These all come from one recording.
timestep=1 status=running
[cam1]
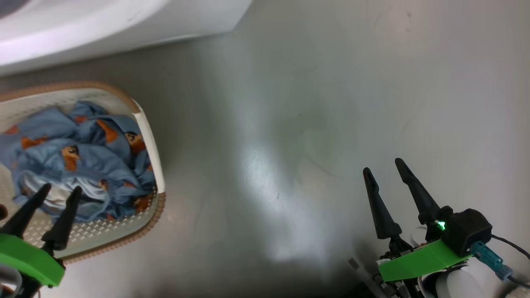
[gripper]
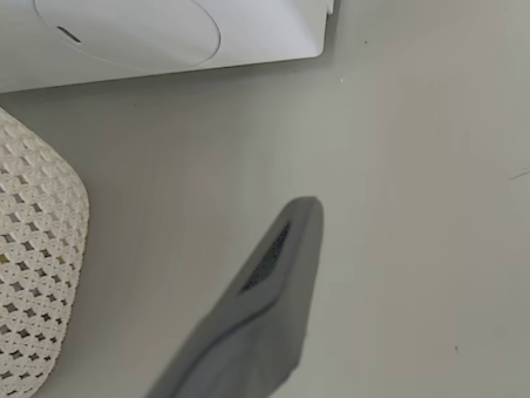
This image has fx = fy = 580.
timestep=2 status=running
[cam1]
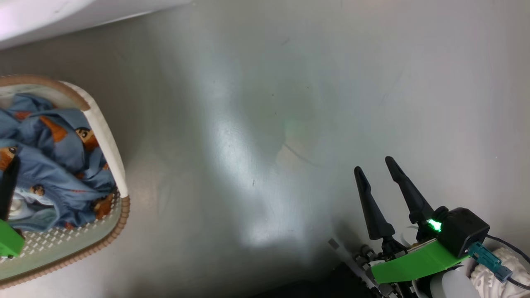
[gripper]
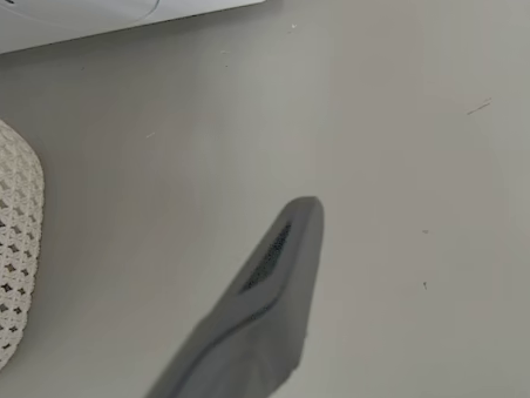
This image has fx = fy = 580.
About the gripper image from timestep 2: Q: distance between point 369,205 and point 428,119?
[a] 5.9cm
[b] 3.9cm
a

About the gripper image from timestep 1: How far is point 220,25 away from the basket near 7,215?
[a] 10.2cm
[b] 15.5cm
b

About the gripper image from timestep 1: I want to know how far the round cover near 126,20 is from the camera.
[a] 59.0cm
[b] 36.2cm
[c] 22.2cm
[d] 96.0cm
b

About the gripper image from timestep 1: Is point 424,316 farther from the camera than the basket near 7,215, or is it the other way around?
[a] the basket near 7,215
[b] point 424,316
a

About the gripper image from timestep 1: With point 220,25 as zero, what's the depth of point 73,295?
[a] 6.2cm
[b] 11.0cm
a

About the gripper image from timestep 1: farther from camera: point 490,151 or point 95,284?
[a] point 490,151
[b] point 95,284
b

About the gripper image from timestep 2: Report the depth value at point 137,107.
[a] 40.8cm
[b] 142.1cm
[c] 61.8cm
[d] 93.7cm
a

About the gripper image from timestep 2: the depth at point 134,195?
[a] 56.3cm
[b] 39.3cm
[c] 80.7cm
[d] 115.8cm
b

